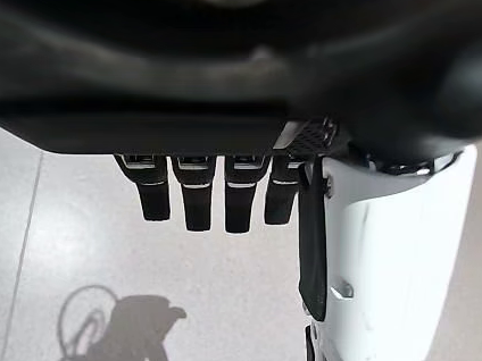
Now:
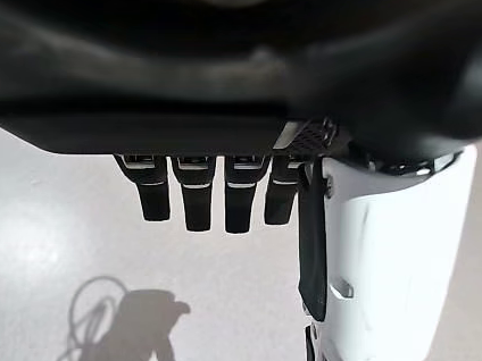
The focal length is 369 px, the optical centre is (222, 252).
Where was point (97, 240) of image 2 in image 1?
[134, 240]
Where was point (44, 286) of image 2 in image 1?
[78, 278]
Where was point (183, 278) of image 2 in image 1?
[212, 290]
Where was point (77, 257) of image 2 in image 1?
[114, 254]
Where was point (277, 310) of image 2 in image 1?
[302, 336]
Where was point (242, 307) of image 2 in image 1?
[267, 327]
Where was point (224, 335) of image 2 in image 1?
[246, 353]
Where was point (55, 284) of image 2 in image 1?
[88, 277]
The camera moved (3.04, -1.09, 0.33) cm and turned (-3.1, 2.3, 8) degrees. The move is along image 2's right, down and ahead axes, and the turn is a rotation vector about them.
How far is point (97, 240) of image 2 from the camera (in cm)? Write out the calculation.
In image 1: (134, 240)
Lens distortion: small
Without the rotation = (134, 240) rotated by (3.1, -2.3, -8) degrees = (116, 233)
Parallax in x = 116 - 97 = 19 px
Pixels from centre = 116 - 222 = -106 px
Depth = (focal length · move right - pixels from centre · move ahead) / parallax = (369 · 3.04 - (-106) · 0.33) / 19 = (1121.76 - (-34.98)) / 19 = 1156.74 / 19 = 60.9 cm
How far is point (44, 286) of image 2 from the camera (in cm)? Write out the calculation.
In image 1: (78, 278)
Lens distortion: small
Without the rotation = (78, 278) rotated by (3.1, -2.3, -8) degrees = (65, 279)
Parallax in x = 65 - 44 = 21 px
Pixels from centre = 65 - 222 = -157 px
Depth = (focal length · move right - pixels from centre · move ahead) / parallax = (369 · 3.04 - (-157) · 0.33) / 21 = (1121.76 - (-51.81)) / 21 = 1173.57 / 21 = 55.9 cm
